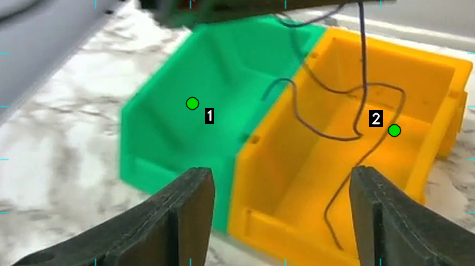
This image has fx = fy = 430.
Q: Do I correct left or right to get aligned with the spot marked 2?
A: Right.
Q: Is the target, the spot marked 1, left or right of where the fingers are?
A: Left.
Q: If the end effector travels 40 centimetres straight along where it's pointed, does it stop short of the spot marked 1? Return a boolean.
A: False
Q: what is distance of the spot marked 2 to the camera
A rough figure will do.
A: 38 centimetres.
